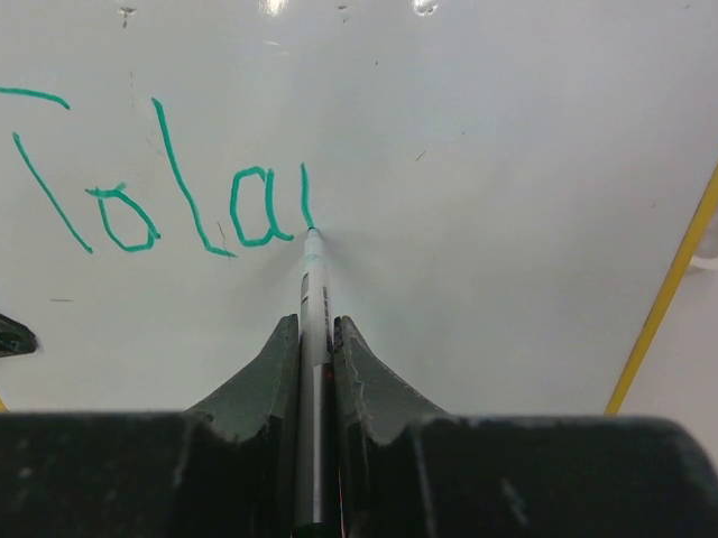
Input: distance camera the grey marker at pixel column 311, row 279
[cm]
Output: 16.4
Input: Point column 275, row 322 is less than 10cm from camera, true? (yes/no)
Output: no
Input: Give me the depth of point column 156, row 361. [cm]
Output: 24.9
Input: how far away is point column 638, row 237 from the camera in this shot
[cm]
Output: 20.1
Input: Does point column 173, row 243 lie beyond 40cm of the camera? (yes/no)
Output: no
